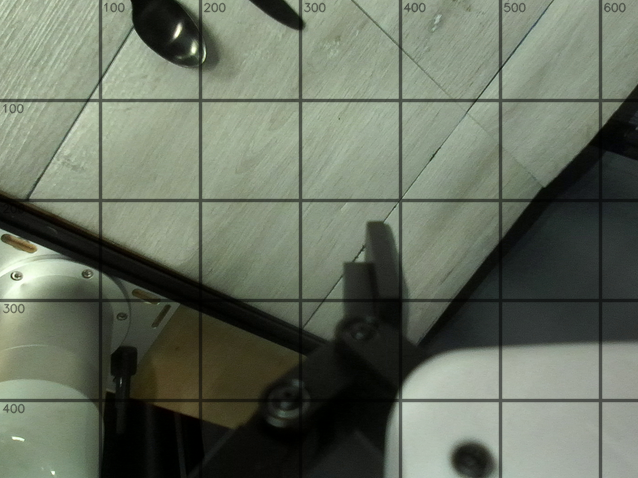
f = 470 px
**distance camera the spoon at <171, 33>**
15.0 inches

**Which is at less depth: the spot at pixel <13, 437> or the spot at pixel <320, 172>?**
The spot at pixel <13, 437>

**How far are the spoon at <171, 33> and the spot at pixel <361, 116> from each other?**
7.5 inches

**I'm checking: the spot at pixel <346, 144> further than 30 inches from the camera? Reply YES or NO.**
NO

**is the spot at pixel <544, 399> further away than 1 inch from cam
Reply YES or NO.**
YES

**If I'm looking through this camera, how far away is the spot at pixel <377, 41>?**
17.6 inches

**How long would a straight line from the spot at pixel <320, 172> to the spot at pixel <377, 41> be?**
5.4 inches

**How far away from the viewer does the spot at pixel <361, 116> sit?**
18.6 inches

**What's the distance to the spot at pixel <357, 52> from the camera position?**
17.5 inches

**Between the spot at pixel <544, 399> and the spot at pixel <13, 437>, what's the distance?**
12.4 inches

